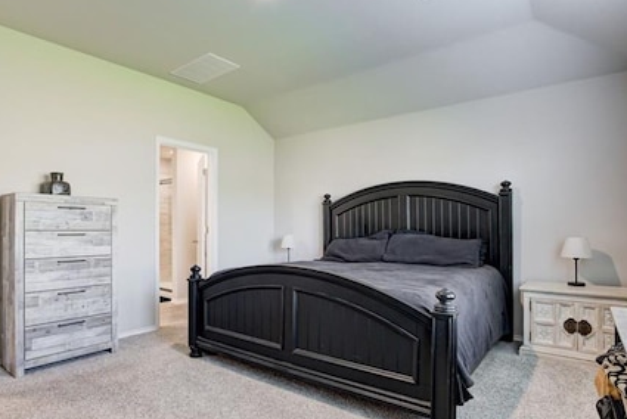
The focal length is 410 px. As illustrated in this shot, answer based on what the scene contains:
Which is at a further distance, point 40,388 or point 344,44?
point 344,44

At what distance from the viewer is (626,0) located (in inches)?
113

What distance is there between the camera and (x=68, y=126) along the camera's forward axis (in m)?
3.54

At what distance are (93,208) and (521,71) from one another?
3.99m

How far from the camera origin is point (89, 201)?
3.23 m

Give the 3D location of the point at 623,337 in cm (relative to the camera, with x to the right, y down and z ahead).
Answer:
(93, 39, 139)

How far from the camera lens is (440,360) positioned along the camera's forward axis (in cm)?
221

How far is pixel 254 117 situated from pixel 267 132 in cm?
32

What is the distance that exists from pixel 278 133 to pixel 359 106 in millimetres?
1336

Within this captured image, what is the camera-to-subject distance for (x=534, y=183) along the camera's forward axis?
4253 millimetres

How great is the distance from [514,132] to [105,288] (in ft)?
13.5

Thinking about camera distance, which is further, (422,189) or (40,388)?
(422,189)

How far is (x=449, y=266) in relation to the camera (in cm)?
404

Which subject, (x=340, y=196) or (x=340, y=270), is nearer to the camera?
(x=340, y=270)

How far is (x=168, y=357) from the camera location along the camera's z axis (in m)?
3.31

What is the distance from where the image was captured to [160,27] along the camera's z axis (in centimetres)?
326

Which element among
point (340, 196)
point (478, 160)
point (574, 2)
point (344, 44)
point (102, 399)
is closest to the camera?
point (102, 399)

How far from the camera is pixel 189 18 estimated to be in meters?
3.14

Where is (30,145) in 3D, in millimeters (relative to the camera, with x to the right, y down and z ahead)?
(-2425, -551, 3261)

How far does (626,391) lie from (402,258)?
2.99 metres

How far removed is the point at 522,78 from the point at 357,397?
3.27m

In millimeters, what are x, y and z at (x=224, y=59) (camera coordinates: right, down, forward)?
(-870, -1436, 3952)

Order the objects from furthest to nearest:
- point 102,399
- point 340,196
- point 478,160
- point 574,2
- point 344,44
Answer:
point 340,196 → point 478,160 → point 344,44 → point 574,2 → point 102,399
